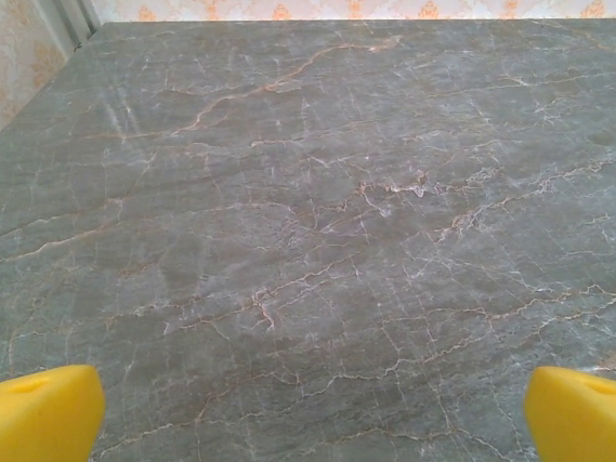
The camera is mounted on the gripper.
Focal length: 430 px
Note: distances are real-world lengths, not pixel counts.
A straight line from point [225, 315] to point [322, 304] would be 45 mm long.
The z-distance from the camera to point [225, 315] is 198 mm.
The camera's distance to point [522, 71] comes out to 311 mm.
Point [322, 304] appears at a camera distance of 198 mm.
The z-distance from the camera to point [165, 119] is 303 mm.
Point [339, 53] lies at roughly 347 mm from the camera.
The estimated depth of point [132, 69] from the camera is 354 mm.
